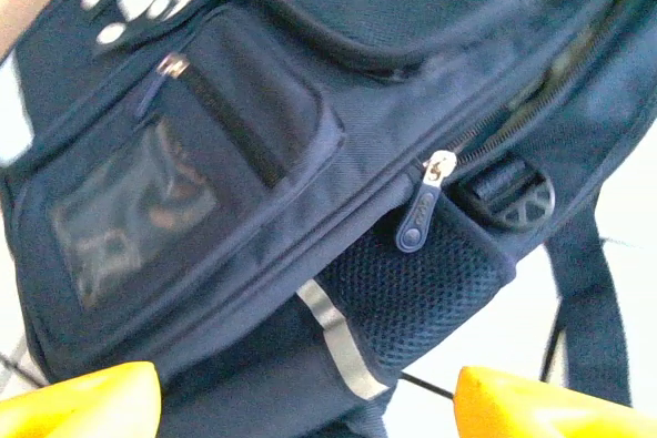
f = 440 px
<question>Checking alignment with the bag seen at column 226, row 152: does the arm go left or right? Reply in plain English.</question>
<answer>Left, that's it.</answer>
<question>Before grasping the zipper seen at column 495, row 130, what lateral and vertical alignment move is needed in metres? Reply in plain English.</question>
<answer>Slide 0.081 m right and 0.027 m up.</answer>
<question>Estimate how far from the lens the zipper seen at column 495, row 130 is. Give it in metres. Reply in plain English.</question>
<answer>The depth is 0.186 m.</answer>
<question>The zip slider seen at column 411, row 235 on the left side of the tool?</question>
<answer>no</answer>
